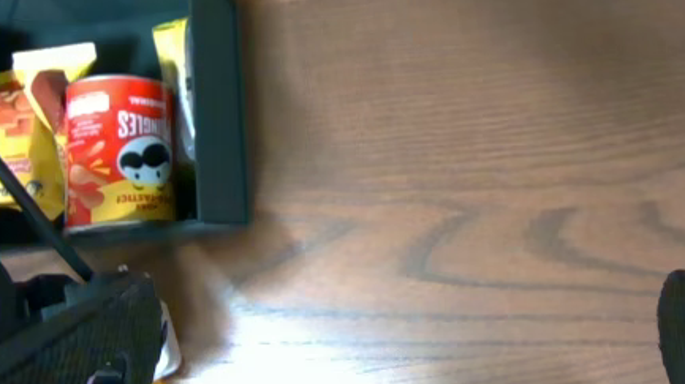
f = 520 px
Give me the longest visible dimension of the can. Tell me briefly.
close to 9.6 cm
Need depth of the can from the camera. Tell me briefly.
It's 33.2 cm away.
